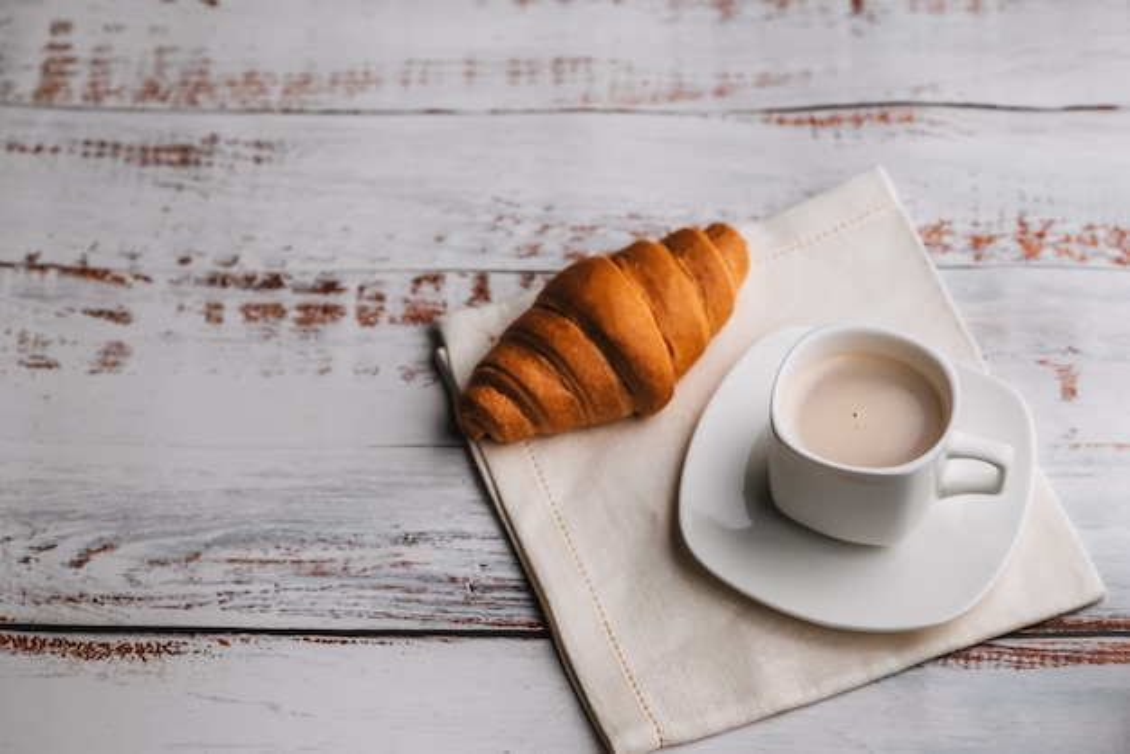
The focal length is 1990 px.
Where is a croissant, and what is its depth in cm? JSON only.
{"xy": [605, 336], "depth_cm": 84.7}
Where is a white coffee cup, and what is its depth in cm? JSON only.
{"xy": [870, 435], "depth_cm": 79.7}
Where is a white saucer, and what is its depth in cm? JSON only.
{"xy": [834, 563], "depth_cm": 81.7}
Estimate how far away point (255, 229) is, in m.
0.956
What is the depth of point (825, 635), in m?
0.813
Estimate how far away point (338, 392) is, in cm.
90.0
